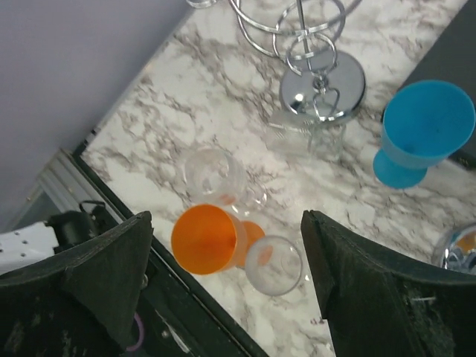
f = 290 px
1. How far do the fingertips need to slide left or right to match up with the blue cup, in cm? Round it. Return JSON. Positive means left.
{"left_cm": -23}
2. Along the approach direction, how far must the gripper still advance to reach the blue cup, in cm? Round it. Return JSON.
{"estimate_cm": 19}
